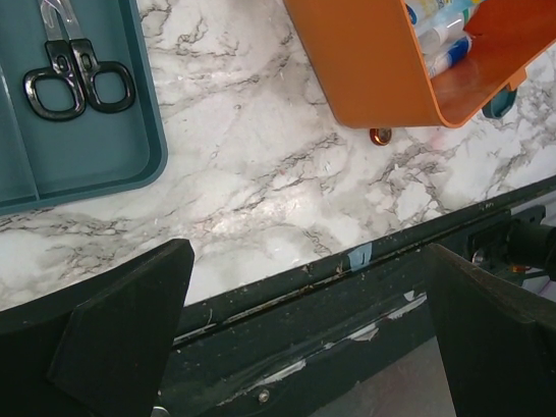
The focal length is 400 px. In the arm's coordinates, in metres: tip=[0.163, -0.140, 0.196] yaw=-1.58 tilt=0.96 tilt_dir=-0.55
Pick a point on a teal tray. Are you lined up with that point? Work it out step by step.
Teal tray: pixel (47, 163)
Where the gripper would land if lowered vertically: (165, 209)
Offset right in the picture ≈ -0.072 m
Offset up in the picture ≈ 0.034 m
Picture right, in the arm's axes = (cos(yaw), sin(yaw)) = (cos(-1.58), sin(-1.58)) = (-0.009, -1.000)
Picture up, in the arm's axes = (-sin(yaw), cos(yaw)) = (1.000, -0.009)
Move = offset right · picture right + offset up · picture up = -0.072 · (-0.009, -1.000) + 0.034 · (1.000, -0.009) = (0.035, 0.072) m
Goal = tip + move = (0.163, -0.140) + (0.035, 0.072) = (0.198, -0.068) m
Distance to move = √(0.035² + 0.072²) = 0.080 m
Lined up (within 0.02 m)? 0.080 ≥ 0.02, so no
